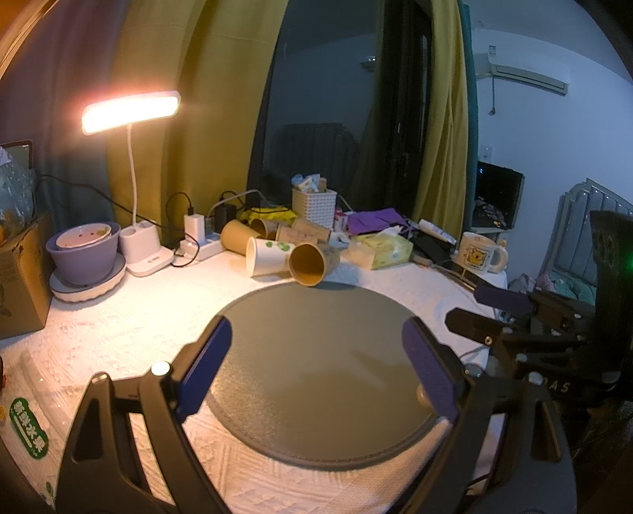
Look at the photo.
Question: Where along the depth axis is the surface at column 130, row 273, counting from the camera? Answer in cm. Return JSON.
Answer: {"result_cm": 36.8}

Question: Check whether the distance from the camera to the surface at column 219, row 85 is below 20 cm. Return JSON.
Answer: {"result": false}

Question: Of the surface at column 493, row 303 and the surface at column 434, row 241, which lies nearer to the camera? Return JSON.
Answer: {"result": "surface at column 493, row 303"}

Question: Roughly how far is the surface at column 219, row 85 from the surface at column 493, row 303 in the actual scene? Answer in cm. Return JSON.
Answer: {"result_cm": 58.7}

Question: How far into the scene is the surface at column 179, row 231, counting from the camera? Answer in cm. Return JSON.
Answer: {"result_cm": 48.2}

Question: So how far away from us is the surface at column 295, row 133 in this picture? Answer in cm. Return JSON.
Answer: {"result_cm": 71.8}

